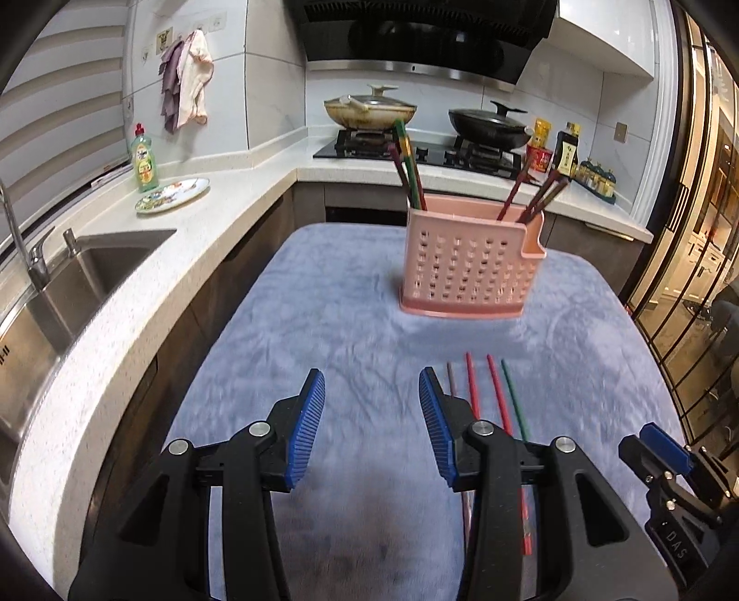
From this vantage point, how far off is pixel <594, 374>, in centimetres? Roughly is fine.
Close to 29 cm.
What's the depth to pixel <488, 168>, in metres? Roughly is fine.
It's 0.81 m away.
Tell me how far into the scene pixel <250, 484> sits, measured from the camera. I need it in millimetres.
Pixel <250, 484> sits about 54 mm away.
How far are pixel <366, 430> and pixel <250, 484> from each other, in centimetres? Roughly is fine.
About 21 cm apart.
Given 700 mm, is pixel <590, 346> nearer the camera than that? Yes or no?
Yes
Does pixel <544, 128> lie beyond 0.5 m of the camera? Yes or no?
Yes
